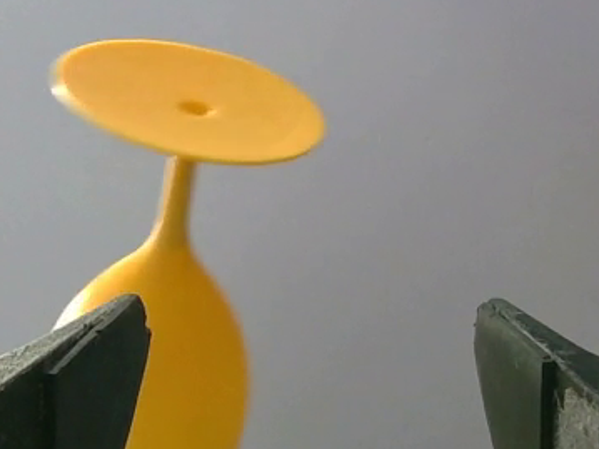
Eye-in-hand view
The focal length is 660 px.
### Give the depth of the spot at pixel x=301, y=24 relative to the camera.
63.4 cm

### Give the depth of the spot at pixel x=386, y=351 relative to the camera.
68.8 cm

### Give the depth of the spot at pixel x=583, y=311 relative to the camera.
66.8 cm

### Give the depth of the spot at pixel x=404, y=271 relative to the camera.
67.0 cm

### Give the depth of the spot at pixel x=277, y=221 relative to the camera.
67.0 cm

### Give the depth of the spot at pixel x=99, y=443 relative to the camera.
11.9 cm

